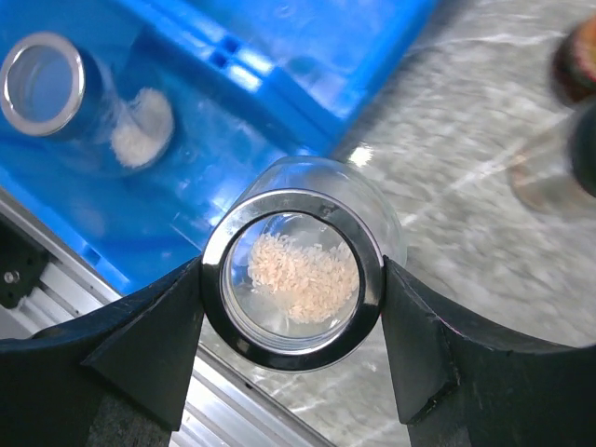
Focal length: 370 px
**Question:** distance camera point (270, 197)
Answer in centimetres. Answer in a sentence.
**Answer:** The distance from the camera to point (270, 197) is 13 centimetres.

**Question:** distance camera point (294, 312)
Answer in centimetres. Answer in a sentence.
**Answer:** The distance from the camera to point (294, 312) is 14 centimetres.

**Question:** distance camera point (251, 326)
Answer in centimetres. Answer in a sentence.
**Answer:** The distance from the camera to point (251, 326) is 14 centimetres.

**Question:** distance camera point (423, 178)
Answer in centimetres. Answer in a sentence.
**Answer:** The distance from the camera to point (423, 178) is 29 centimetres.

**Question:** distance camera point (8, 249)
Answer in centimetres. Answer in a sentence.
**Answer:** The distance from the camera to point (8, 249) is 36 centimetres.

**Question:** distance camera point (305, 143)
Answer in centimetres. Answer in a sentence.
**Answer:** The distance from the camera to point (305, 143) is 25 centimetres.

